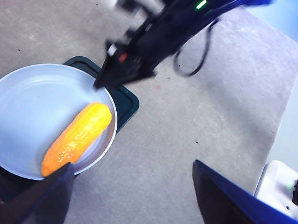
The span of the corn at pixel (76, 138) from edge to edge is 4.3 cm.
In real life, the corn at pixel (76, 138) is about 13.5 cm long.
